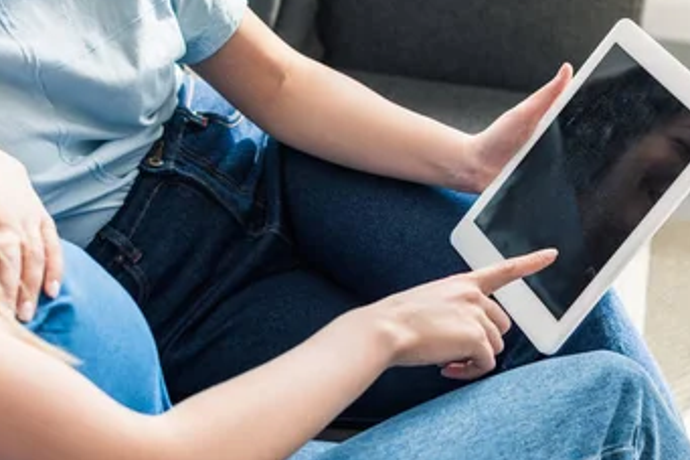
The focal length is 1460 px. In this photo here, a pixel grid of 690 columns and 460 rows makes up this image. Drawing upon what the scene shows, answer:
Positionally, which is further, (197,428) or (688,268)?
(688,268)

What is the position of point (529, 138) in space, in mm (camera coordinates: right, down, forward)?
(161, -80, 1296)

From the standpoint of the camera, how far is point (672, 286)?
1.98 metres

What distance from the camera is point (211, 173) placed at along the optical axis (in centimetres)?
134

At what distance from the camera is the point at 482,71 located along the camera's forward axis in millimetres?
1817

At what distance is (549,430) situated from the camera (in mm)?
1023

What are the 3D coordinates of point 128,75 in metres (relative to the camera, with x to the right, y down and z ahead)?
(-0.19, -0.13, 1.25)

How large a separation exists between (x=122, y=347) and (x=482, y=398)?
0.26 meters

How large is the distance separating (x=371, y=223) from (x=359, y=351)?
309mm

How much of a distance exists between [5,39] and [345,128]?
323 mm

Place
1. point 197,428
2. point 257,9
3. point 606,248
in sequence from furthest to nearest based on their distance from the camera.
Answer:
point 257,9 → point 606,248 → point 197,428

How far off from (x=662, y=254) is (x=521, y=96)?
1.28ft

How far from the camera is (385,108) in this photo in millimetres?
1359

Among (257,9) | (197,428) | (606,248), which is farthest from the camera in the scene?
(257,9)

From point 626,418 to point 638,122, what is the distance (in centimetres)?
26

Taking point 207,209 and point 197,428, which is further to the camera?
point 207,209

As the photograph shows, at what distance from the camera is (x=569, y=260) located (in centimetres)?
120

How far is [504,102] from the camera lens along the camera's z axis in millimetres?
1759

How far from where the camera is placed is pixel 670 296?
1.96 metres

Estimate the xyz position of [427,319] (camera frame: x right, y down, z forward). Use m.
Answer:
(0.06, 0.07, 1.08)

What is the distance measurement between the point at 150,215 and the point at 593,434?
18.3 inches

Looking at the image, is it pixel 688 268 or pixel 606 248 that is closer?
pixel 606 248

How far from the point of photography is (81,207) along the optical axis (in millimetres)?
1268
